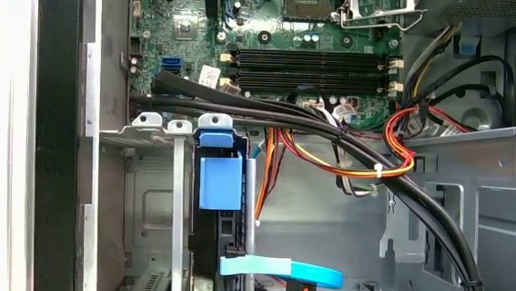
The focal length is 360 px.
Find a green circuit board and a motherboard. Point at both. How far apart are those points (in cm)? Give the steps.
Green circuit board: at (171, 25), depth ≈ 31.9 cm
Motherboard: at (239, 20), depth ≈ 32.0 cm
Difference across the image ≈ 6.1 cm
Depth difference = 32.0 - 31.9 = 0.1 cm
Straight-line distance = √(difference across the image² + depth difference²) = √(6.1² + 0.1²) = 6.1 cm
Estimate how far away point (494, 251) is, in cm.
27.2
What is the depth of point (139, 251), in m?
0.332
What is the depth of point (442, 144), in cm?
26.7
